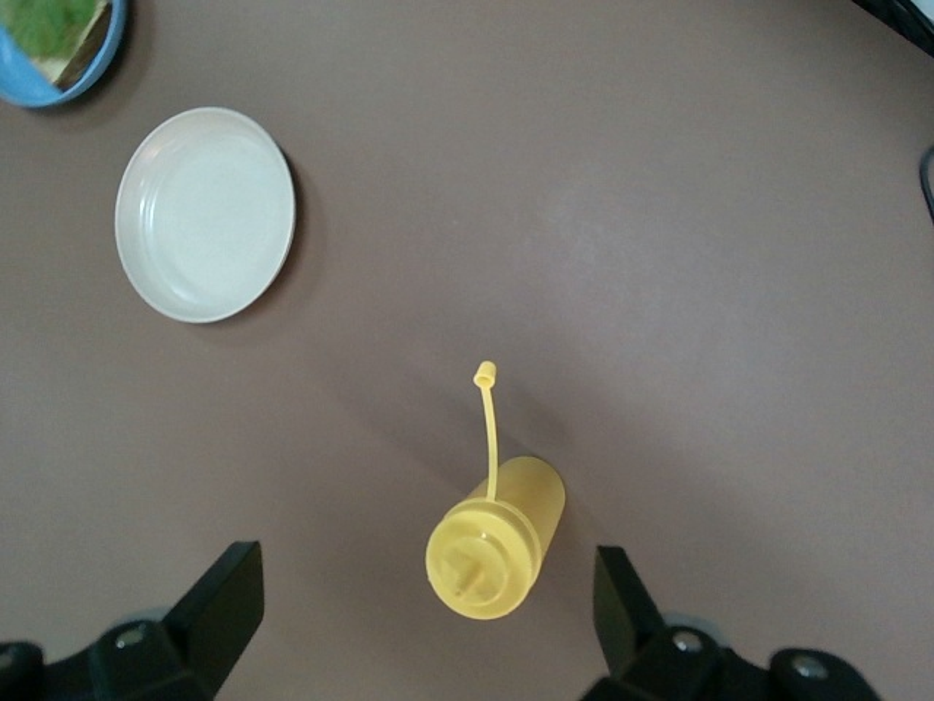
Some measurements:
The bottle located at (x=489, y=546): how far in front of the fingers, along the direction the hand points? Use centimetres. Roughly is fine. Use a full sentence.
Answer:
Along where the gripper points, the separation between its tips and the bottle located at (x=489, y=546) is 13 centimetres.
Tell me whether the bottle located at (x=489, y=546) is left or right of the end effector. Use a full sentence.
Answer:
To bring the tool in line with the bottle located at (x=489, y=546), nudge it right.
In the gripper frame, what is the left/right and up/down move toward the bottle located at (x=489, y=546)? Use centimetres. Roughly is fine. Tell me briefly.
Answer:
Move 2 centimetres right and 6 centimetres down.
